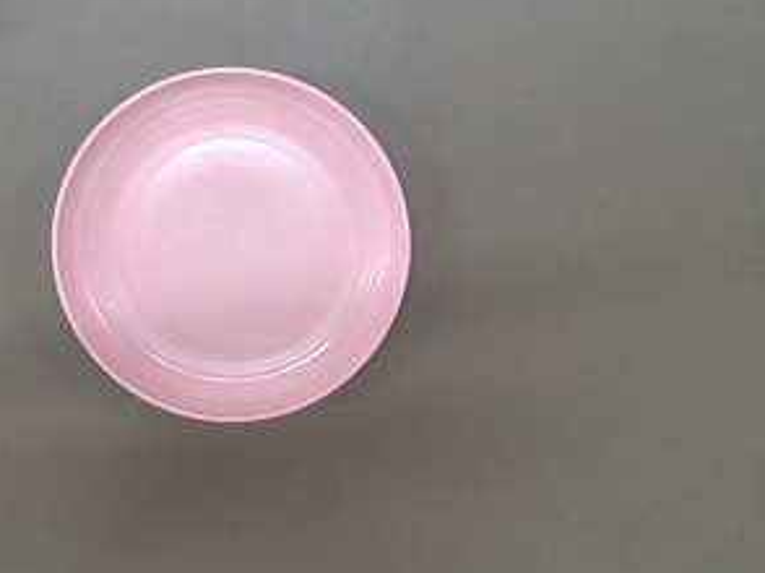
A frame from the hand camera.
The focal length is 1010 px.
the pink plate physical width ... 7.8 in
viewer distance to the pink plate ... 22.7 in
